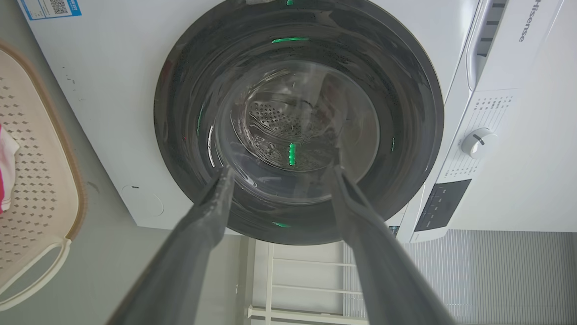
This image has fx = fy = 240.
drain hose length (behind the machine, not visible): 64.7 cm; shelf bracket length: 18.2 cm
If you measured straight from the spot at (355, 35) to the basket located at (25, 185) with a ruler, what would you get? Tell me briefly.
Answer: About 55.6 centimeters apart.
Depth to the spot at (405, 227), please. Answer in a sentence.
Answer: The camera is 57.8 centimeters from the spot at (405, 227).
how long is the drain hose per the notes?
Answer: The drain hose is 64.7 cm long.
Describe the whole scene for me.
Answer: A white front-loading washing machine with a dark round door fills most of the view, turned sideways in the frame. A beige perforated basket with some fabric in it is at the left, and a white rack is below the machine. Two blurry dark gripper fingers reach in from the bottom.
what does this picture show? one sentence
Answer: A gripper's view of a white Hisense front-loading washing machine with its door closed, next to a beige basket.
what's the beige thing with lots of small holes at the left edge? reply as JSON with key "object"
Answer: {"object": "laundry basket"}
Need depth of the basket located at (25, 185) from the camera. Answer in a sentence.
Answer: I'd estimate 36.6 centimeters.
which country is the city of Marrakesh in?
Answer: Morocco
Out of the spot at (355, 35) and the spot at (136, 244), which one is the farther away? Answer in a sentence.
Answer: The spot at (136, 244) sits farther back.
